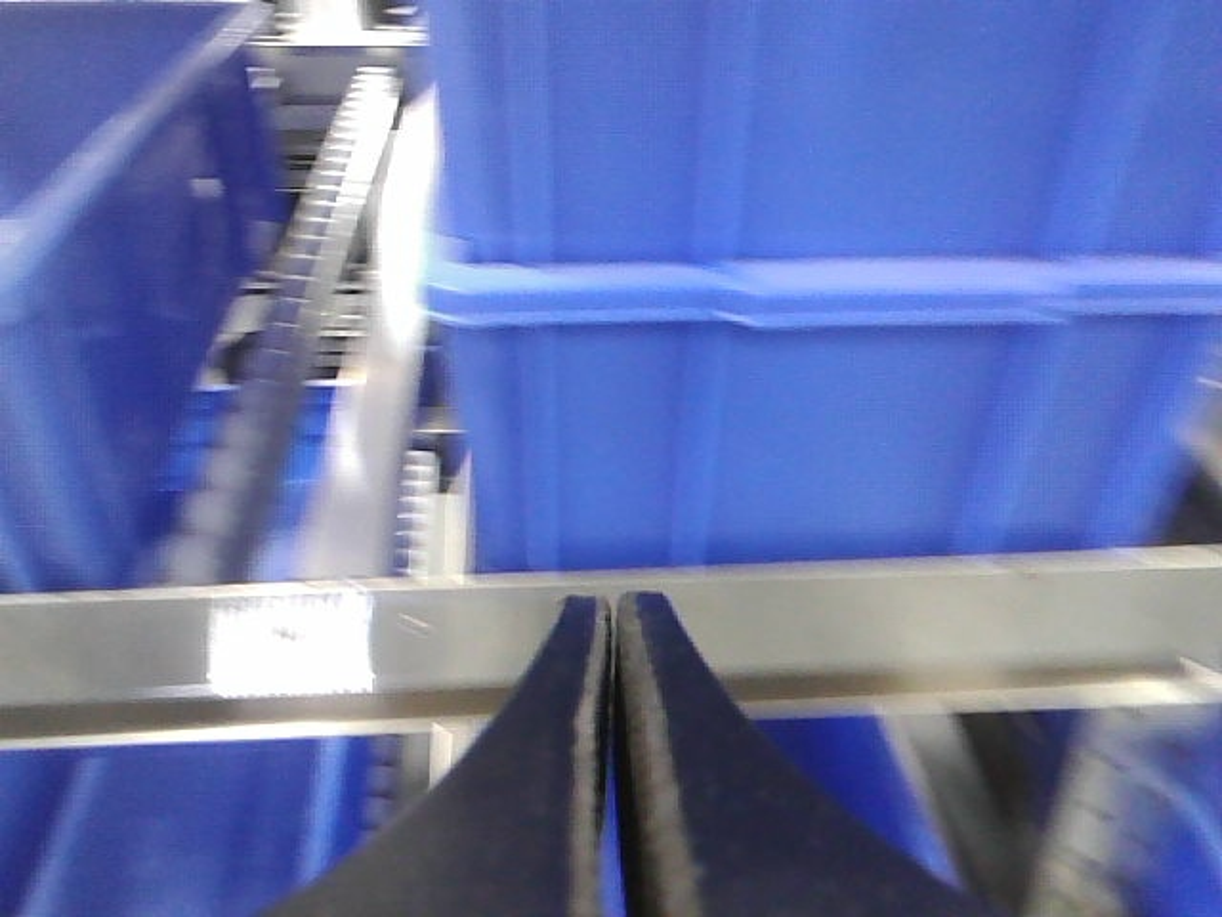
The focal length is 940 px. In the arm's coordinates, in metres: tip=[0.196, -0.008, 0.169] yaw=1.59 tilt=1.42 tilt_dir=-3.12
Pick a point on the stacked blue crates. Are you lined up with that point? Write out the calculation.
Stacked blue crates: pixel (821, 172)
Where the gripper would land if lowered vertically: (612, 659)
Offset right in the image ≈ 0.082 m
Offset up in the image ≈ 0.274 m
Image right, in the arm's axes = (cos(yaw), sin(yaw)) = (cos(1.59), sin(1.59)) = (-0.019, 1.000)
Image up, in the arm's axes = (-sin(yaw), cos(yaw)) = (-1.000, -0.019)
Move = offset right · image right + offset up · image up = 0.082 · (-0.019, 1.000) + 0.274 · (-1.000, -0.019) = (-0.276, 0.077) m
Goal = tip + move = (0.196, -0.008) + (-0.276, 0.077) = (-0.080, 0.069) m
Distance to move = √((-0.276)² + 0.077²) = 0.287 m
Lined up (within 0.02 m)? 0.287 ≥ 0.02, so no
